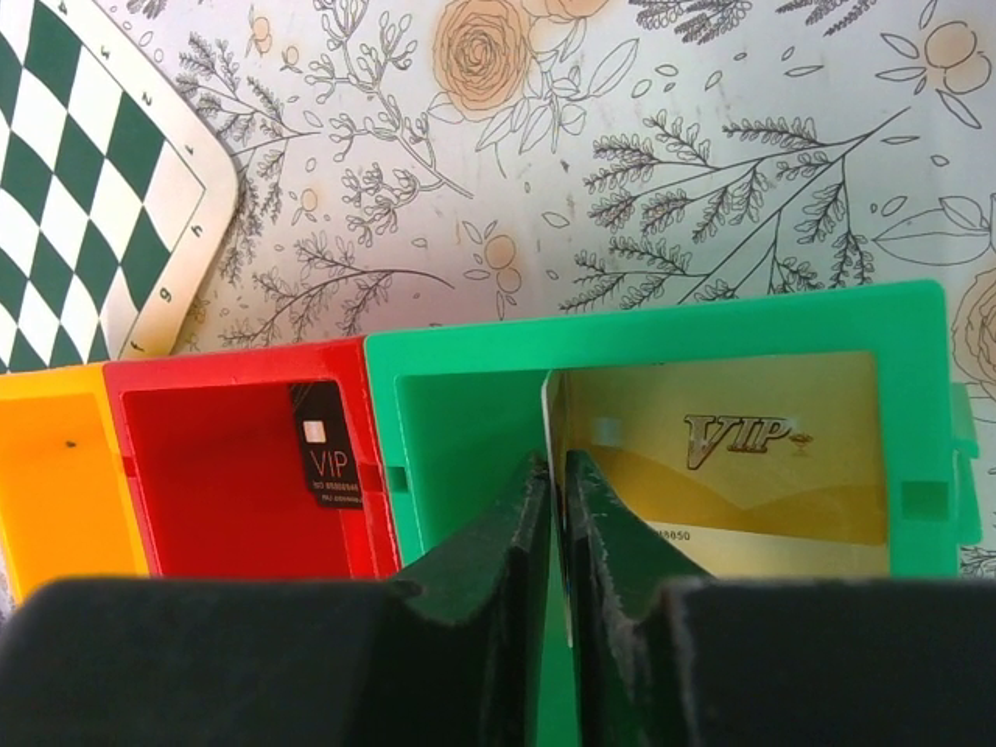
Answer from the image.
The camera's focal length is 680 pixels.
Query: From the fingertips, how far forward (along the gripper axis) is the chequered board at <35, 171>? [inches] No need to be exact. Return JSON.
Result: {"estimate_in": 9}
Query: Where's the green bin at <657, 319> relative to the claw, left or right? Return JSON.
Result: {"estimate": "right"}
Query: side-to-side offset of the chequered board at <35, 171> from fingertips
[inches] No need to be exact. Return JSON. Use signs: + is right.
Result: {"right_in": -11}
